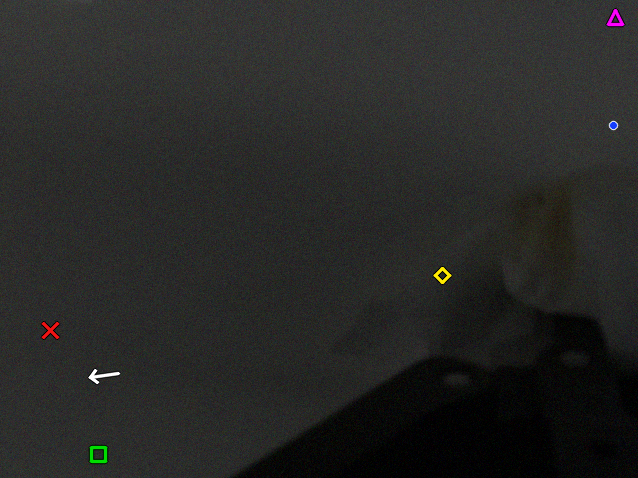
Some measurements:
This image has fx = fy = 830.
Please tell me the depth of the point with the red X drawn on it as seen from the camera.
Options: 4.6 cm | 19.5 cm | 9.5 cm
19.5 cm
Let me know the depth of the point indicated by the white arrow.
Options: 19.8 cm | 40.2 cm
19.8 cm
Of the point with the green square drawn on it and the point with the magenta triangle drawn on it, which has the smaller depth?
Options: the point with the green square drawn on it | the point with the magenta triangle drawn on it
the point with the magenta triangle drawn on it
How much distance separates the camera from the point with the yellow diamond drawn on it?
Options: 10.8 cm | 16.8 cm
16.8 cm
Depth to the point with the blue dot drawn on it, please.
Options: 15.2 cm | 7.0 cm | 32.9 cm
15.2 cm
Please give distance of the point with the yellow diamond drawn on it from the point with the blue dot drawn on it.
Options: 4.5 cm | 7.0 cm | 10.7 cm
4.5 cm
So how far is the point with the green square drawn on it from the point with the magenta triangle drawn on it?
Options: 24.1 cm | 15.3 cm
15.3 cm
